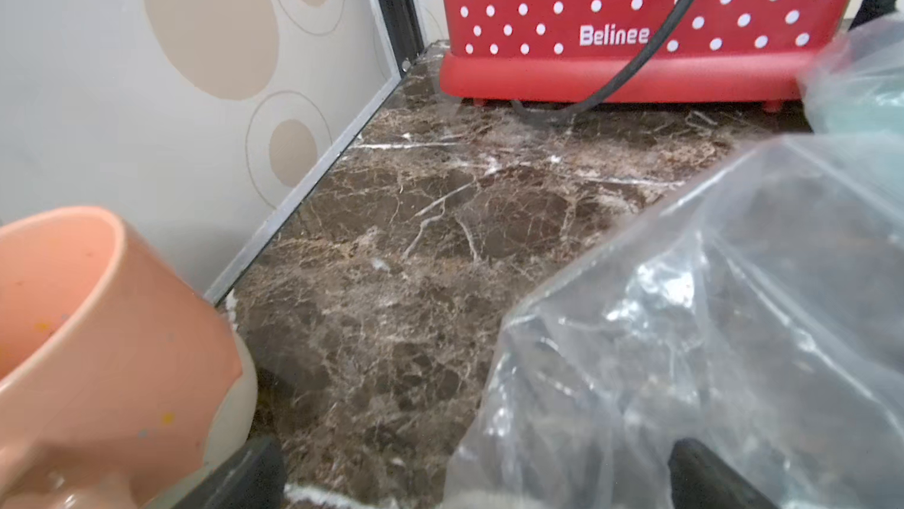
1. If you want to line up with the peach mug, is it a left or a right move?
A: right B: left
B: left
